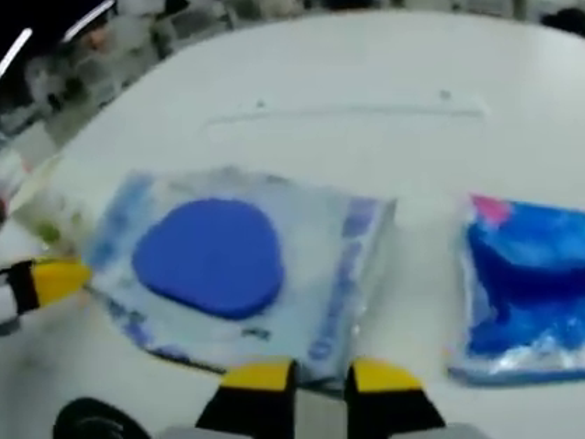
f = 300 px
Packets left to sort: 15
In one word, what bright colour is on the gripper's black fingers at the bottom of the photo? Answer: Yellow
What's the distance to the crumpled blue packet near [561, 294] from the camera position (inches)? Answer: 3.7
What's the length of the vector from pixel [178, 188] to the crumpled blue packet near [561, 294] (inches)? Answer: 9.9
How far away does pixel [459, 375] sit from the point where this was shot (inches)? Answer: 3.9
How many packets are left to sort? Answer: There are 15 packets left to sort.
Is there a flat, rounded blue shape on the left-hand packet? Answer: Yes, there is.
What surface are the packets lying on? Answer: They are lying on a white table.
